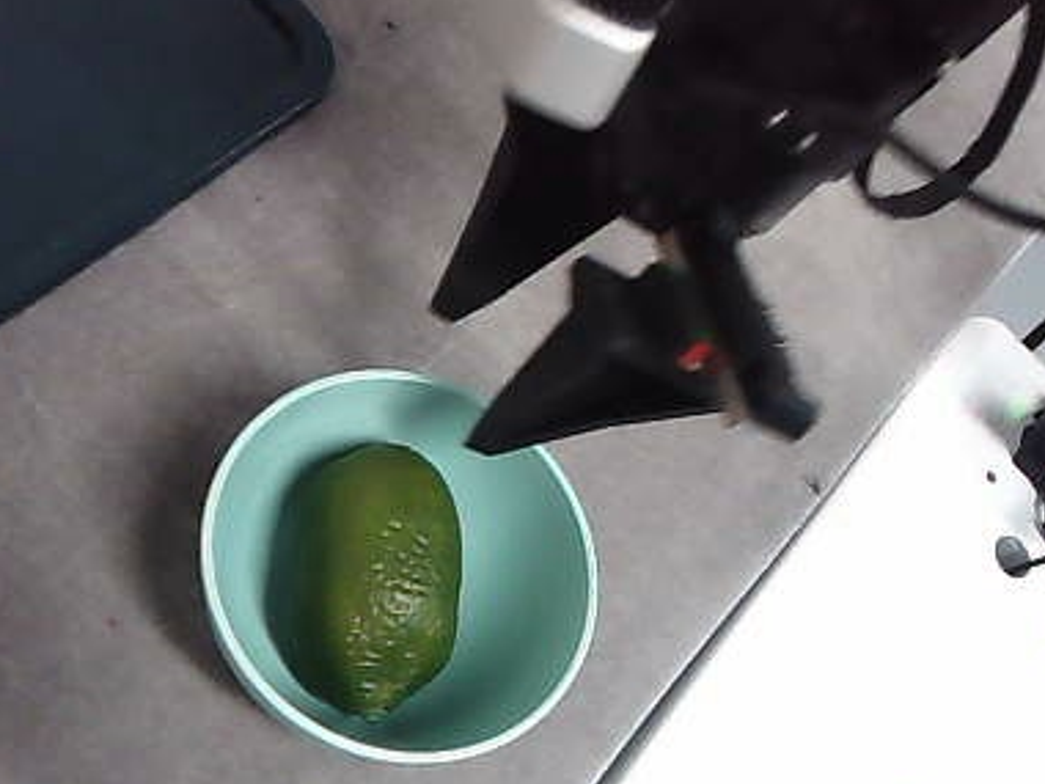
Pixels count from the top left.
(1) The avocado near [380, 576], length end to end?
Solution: 8.4 centimeters
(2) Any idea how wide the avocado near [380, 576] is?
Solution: 5.8 centimeters
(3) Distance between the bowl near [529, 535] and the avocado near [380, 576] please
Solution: 6.2 centimeters
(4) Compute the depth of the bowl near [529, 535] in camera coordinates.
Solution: 40.8 centimeters
